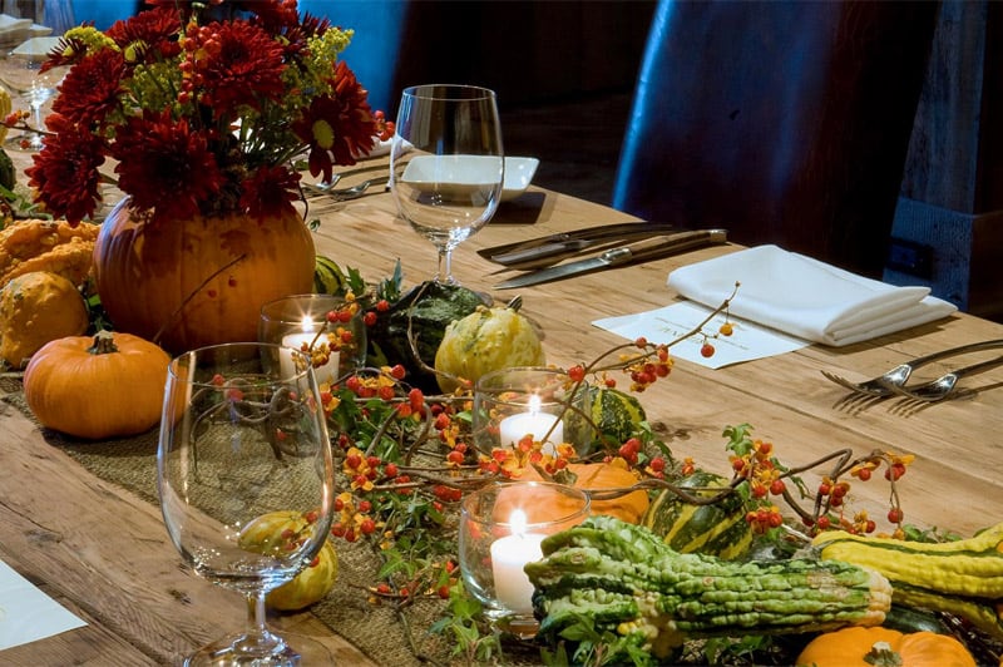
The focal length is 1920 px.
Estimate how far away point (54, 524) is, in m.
1.14
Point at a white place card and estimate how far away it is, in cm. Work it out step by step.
Pixel: (690, 349)
Endpoints: (594, 321), (808, 344)
Apparent span = sqrt((808 - 594)^2 + (344 - 321)^2) = 215 px
Physical span: about 16.0 cm
Depth = focal length * physical span / apparent span = 1920 * 16.0 / 215 = 142.9 cm
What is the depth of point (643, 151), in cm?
202.6
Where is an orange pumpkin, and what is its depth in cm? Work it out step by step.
Pixel: (199, 273)
Endpoints: (97, 283), (312, 263)
Apparent span = sqrt((312 - 97)^2 + (283 - 263)^2) = 216 px
Physical span: about 15.5 cm
Depth = focal length * physical span / apparent span = 1920 * 15.5 / 216 = 137.8 cm
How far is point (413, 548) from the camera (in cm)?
109.4
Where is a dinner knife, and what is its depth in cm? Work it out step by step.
Pixel: (622, 257)
Endpoints: (494, 287), (725, 232)
Apparent span = sqrt((725 - 494)^2 + (287 - 232)^2) = 237 px
Physical span: about 20.0 cm
Depth = focal length * physical span / apparent span = 1920 * 20.0 / 237 = 162.0 cm
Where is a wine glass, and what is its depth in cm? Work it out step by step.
Pixel: (448, 164)
Endpoints: (445, 282), (448, 87)
Apparent span = sqrt((448 - 445)^2 + (282 - 87)^2) = 195 px
Physical span: about 14.6 cm
Depth = focal length * physical span / apparent span = 1920 * 14.6 / 195 = 143.8 cm
